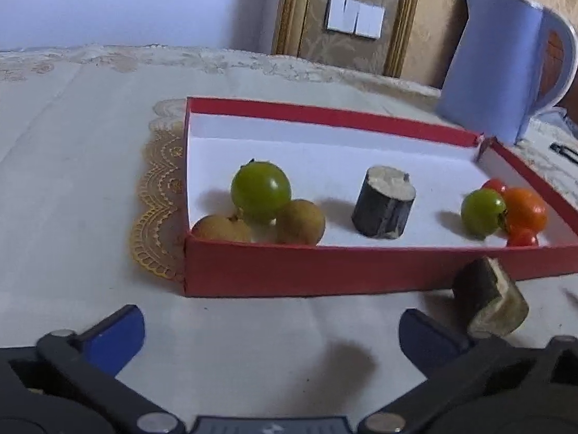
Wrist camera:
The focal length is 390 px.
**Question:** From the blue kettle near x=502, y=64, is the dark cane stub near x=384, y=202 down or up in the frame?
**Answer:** Down

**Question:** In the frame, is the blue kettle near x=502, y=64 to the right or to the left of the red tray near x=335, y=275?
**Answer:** Right

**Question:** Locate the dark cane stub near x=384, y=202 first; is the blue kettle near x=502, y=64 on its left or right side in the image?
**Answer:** Right

